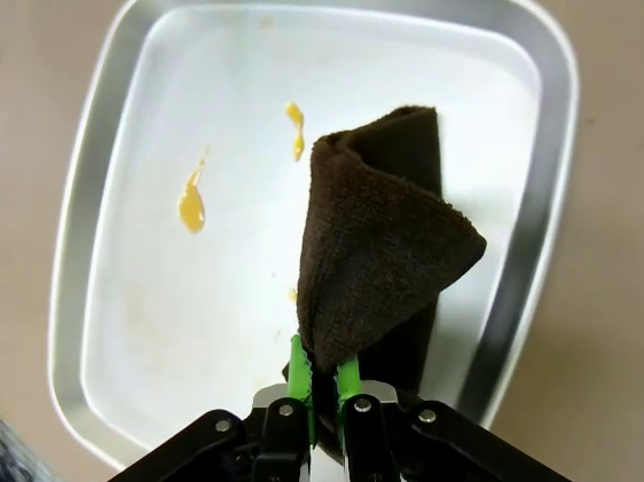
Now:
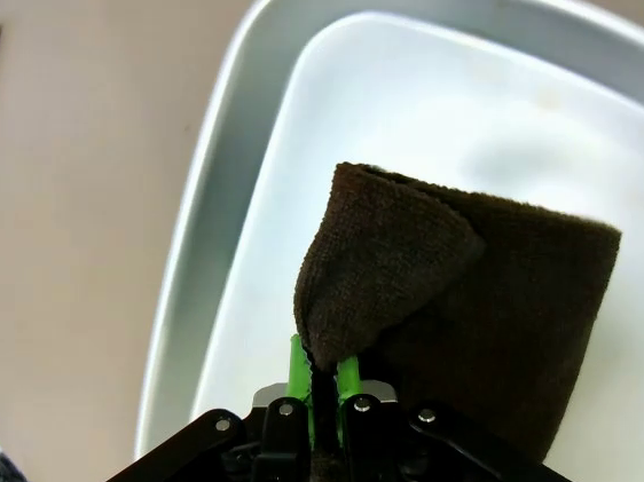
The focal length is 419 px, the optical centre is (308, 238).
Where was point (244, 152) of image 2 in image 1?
[117, 92]
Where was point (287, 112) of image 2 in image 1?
[140, 69]
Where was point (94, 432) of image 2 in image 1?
[38, 323]
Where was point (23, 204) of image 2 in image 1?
[2, 166]
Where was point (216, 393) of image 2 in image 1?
[104, 248]
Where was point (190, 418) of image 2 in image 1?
[91, 274]
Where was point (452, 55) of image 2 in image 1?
[216, 19]
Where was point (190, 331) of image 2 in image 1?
[89, 201]
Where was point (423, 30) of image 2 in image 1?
[203, 11]
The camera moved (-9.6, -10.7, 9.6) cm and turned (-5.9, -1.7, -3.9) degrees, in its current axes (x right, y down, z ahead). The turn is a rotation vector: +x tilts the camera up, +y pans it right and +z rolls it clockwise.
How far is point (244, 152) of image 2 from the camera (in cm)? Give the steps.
Same point in image 1: (117, 92)
Lens distortion: too large to triangulate
Estimated depth ≈ 16.3 cm
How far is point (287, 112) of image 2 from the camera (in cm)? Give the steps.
Same point in image 1: (140, 69)
Lens distortion: too large to triangulate
Estimated depth ≈ 16.3 cm
